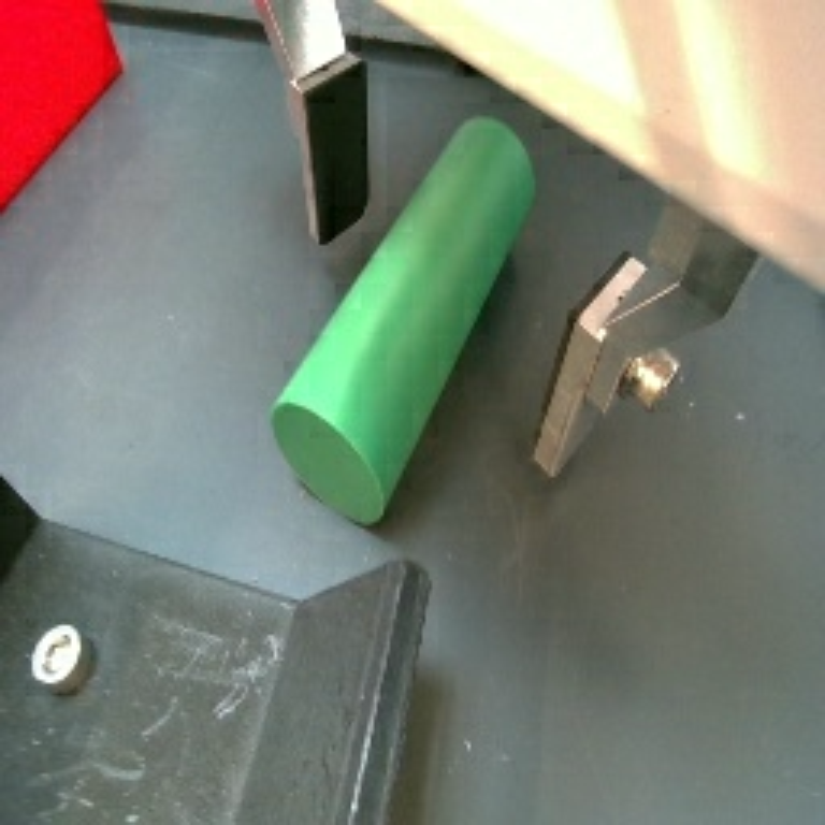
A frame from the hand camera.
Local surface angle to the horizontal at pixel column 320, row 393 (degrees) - 4 deg
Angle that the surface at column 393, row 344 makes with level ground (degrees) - 24 deg
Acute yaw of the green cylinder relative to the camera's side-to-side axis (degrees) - 61 deg
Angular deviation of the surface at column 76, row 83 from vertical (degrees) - 1 deg
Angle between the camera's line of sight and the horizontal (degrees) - 52 deg
